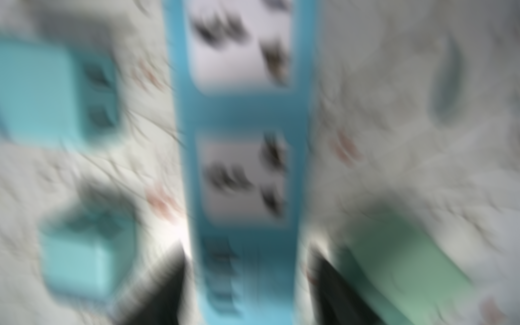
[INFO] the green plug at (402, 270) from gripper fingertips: 7.1 centimeters
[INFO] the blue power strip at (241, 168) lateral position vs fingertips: 0.2 centimeters left
